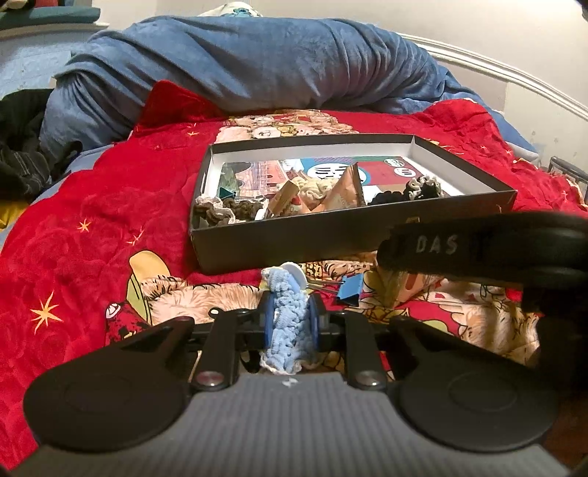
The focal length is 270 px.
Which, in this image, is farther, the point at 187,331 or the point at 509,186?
the point at 509,186

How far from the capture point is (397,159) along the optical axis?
0.371 metres

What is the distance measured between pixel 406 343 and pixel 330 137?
34.2cm

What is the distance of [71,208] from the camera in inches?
9.77

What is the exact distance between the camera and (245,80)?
0.577 meters

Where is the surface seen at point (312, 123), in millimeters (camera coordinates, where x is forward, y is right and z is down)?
(590, 48, -251)

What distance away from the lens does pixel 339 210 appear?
0.178 metres

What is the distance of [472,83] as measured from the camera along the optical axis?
95.3 cm

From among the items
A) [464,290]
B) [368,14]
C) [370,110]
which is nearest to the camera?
[464,290]

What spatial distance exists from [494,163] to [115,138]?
84.0cm

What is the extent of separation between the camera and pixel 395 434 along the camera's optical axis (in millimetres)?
40

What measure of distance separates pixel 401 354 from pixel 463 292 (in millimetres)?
124

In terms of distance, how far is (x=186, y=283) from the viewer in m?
0.181

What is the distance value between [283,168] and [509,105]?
140.5 centimetres

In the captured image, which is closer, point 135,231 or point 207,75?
point 135,231

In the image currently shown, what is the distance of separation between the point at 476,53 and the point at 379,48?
0.770 m

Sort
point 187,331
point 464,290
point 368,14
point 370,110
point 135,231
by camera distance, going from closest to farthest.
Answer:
point 187,331
point 464,290
point 135,231
point 370,110
point 368,14

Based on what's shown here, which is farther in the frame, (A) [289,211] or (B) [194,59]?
(B) [194,59]

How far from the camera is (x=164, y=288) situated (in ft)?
0.571

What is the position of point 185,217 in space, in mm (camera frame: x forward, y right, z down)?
(238, -96, -14)

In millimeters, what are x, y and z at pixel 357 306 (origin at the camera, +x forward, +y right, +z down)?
(165, 42, 46)

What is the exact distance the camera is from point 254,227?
0.172 m

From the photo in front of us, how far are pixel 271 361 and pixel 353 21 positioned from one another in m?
0.835
